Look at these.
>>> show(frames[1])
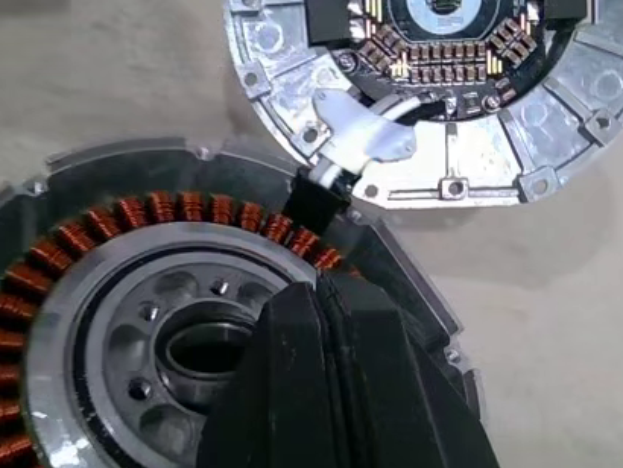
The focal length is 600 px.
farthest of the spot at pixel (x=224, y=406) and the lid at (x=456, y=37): the lid at (x=456, y=37)
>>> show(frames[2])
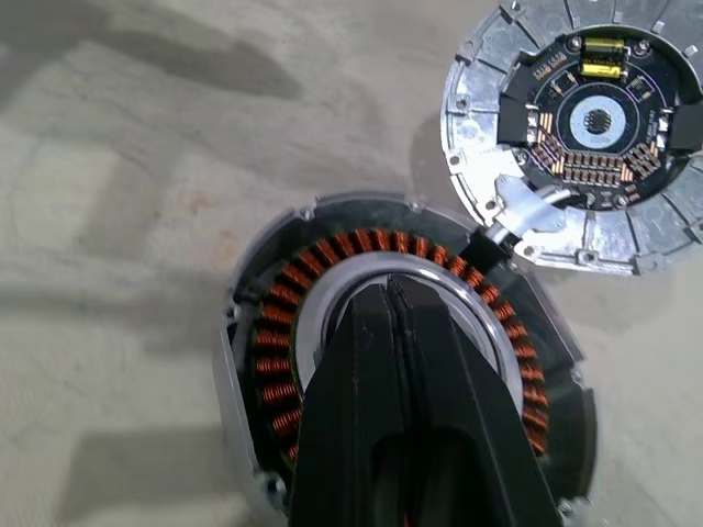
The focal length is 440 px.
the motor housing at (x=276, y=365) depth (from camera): 10 centimetres
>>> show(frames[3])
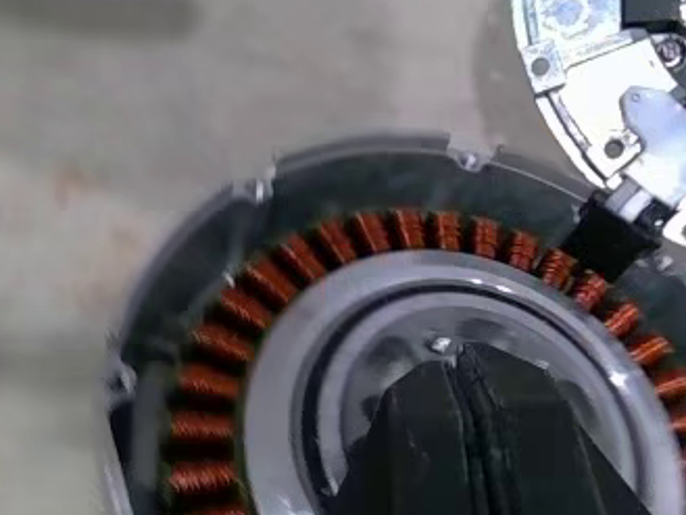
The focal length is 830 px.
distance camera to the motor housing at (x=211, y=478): 9 centimetres
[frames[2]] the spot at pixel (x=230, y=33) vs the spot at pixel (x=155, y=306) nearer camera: the spot at pixel (x=155, y=306)
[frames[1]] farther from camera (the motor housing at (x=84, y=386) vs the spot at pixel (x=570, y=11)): the spot at pixel (x=570, y=11)
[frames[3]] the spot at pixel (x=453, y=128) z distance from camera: 16 centimetres
